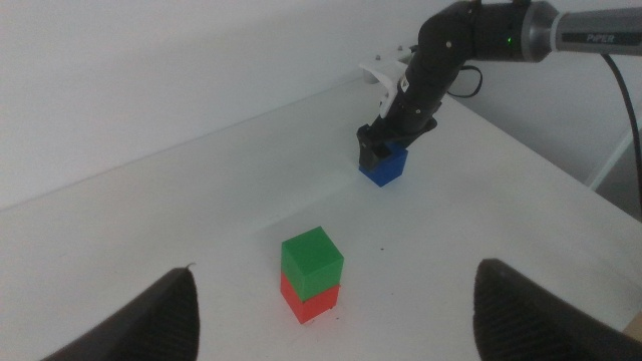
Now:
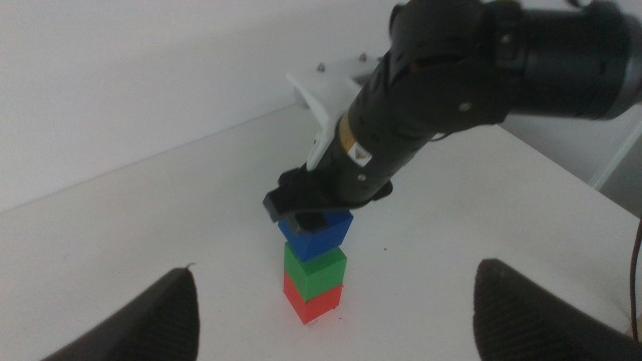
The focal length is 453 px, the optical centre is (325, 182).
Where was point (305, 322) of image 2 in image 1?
[302, 322]
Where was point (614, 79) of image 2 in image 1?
moved
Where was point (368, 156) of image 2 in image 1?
moved
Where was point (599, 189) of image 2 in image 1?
[595, 189]
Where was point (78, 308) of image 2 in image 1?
[76, 308]
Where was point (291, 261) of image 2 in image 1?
[288, 261]
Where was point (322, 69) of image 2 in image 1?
moved
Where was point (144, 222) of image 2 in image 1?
[142, 222]
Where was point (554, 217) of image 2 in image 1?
[550, 217]
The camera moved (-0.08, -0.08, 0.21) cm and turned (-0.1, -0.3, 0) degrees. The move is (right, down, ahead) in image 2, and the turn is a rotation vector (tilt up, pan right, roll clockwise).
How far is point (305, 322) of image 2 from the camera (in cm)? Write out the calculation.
Match in image 1: (302, 322)
Lens distortion: small
Without the rotation = (302, 322) rotated by (0.1, 0.3, 0) degrees = (304, 321)
Disparity in x = 304 - 305 = -1 px, too small to triangulate
Estimated depth: about 52.9 cm
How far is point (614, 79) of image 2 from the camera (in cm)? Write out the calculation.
Match in image 1: it moved, so can't triangulate
Estimated depth: about 21.8 cm
